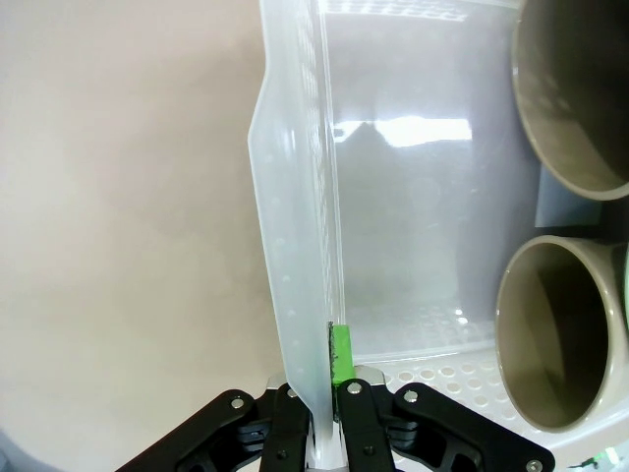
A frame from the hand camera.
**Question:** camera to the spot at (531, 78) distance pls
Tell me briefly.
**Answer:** Maybe 143 millimetres.

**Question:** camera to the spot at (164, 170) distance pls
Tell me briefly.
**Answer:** Maybe 169 millimetres.

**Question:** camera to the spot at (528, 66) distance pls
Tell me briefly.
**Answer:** Maybe 140 millimetres.

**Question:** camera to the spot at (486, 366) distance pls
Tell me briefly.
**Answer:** Maybe 194 millimetres.

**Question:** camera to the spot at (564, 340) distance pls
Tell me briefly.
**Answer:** Maybe 158 millimetres.

